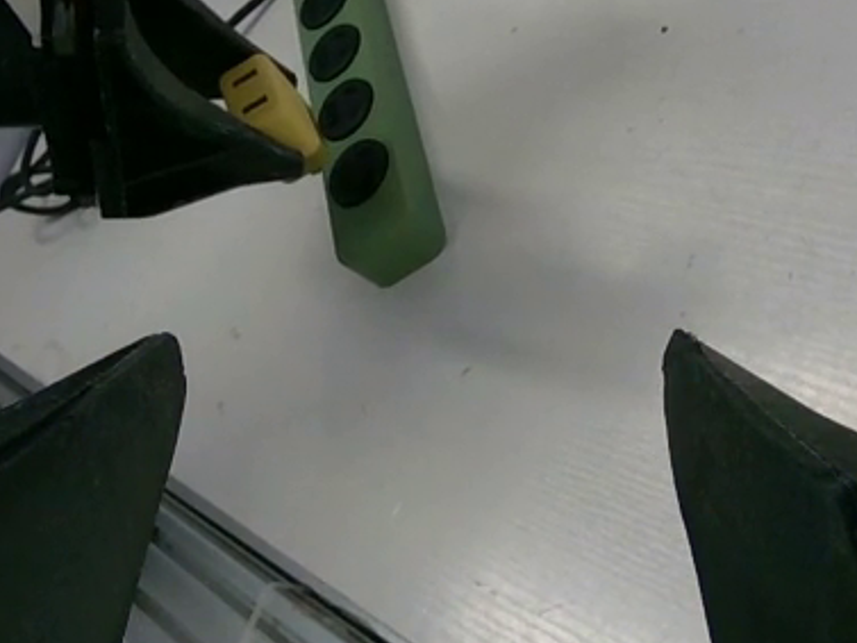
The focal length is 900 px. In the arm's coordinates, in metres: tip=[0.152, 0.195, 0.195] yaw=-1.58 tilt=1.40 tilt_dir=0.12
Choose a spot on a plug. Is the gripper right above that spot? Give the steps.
Plug: pixel (276, 107)
Spot straight below the gripper: (795, 529)
Gap right in the picture ≈ -0.158 m
Gap up in the picture ≈ 0.176 m
Picture right, in the arm's axes = (cos(yaw), sin(yaw)) = (cos(-1.58), sin(-1.58)) = (-0.009, -1.000)
Picture up, in the arm's axes = (-sin(yaw), cos(yaw)) = (1.000, -0.009)
Move = gap right × picture right + gap up × picture up = -0.158 × (-0.009, -1.000) + 0.176 × (1.000, -0.009) = (0.177, 0.156) m
Target = tip + move = (0.152, 0.195) + (0.177, 0.156) = (0.329, 0.351) m
Distance to move = √(0.177² + 0.156²) = 0.236 m
Lined up (within 0.02 m)? 0.236 ≥ 0.02, so no
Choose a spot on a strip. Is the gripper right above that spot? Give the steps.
Strip: pixel (389, 221)
Spot straight below the gripper: (795, 529)
Gap right in the picture ≈ -0.151 m
Gap up in the picture ≈ 0.149 m
Picture right, in the arm's axes = (cos(yaw), sin(yaw)) = (cos(-1.58), sin(-1.58)) = (-0.009, -1.000)
Picture up, in the arm's axes = (-sin(yaw), cos(yaw)) = (1.000, -0.009)
Move = gap right × picture right + gap up × picture up = -0.151 × (-0.009, -1.000) + 0.149 × (1.000, -0.009) = (0.150, 0.150) m
Target = tip + move = (0.152, 0.195) + (0.150, 0.150) = (0.302, 0.345) m
Distance to move = √(0.150² + 0.150²) = 0.212 m
Lined up (within 0.02 m)? 0.212 ≥ 0.02, so no
